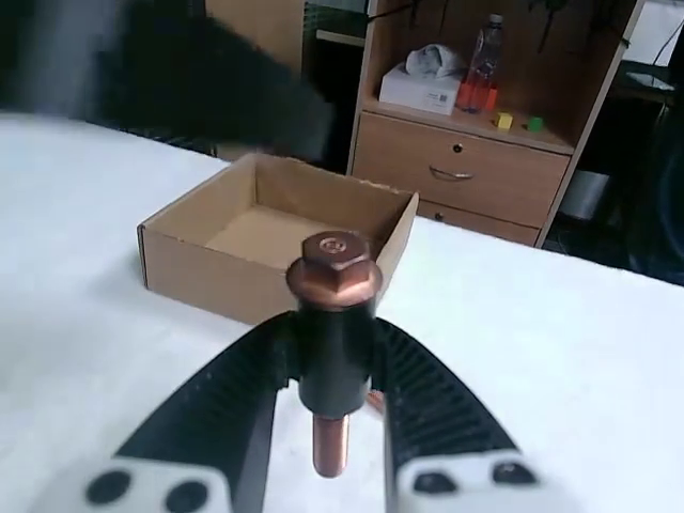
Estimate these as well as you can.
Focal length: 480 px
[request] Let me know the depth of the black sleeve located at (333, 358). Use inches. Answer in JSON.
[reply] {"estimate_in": 4.9}
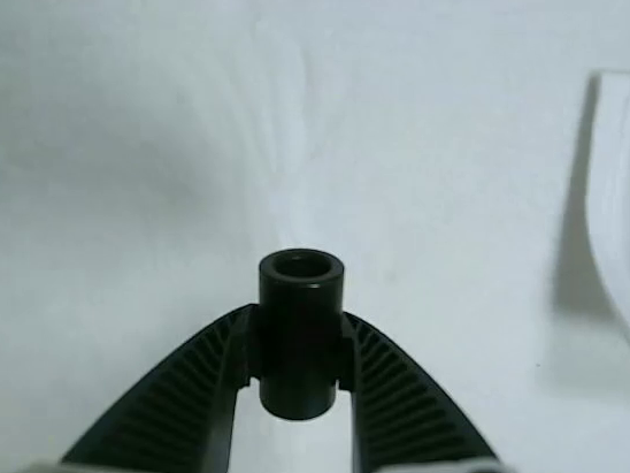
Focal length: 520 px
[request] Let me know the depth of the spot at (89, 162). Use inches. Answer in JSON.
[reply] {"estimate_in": 7.0}
